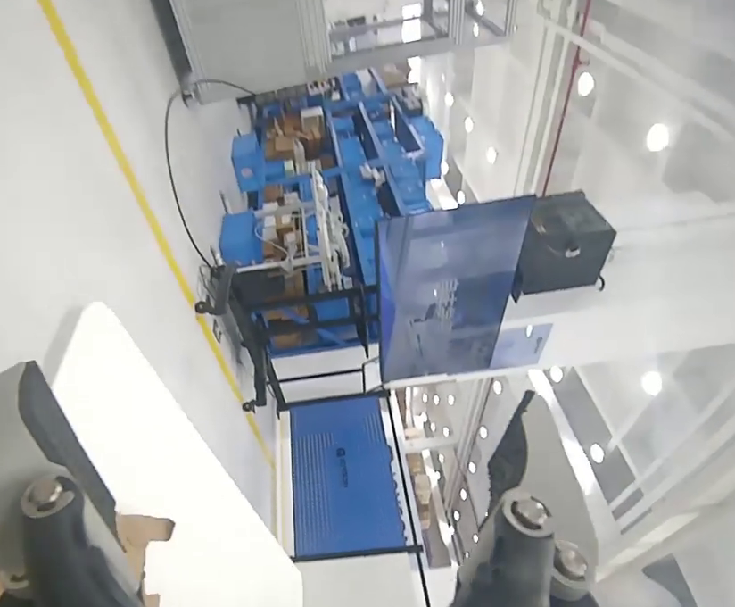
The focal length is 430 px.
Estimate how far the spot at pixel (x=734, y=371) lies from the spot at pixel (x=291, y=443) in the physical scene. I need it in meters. 4.31 m
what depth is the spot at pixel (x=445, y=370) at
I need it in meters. 3.30 m
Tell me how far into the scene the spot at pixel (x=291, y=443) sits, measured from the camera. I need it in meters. 3.98 m
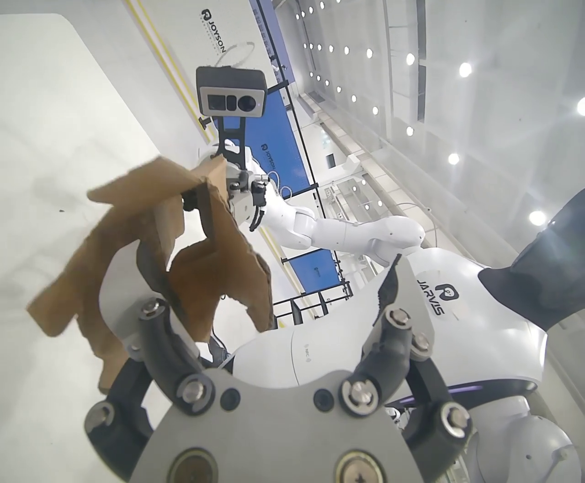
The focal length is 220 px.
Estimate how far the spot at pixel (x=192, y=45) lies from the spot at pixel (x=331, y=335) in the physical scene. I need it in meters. 3.04 m
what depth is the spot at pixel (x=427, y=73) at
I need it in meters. 3.67 m
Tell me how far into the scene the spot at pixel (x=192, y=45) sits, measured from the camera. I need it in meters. 2.17 m
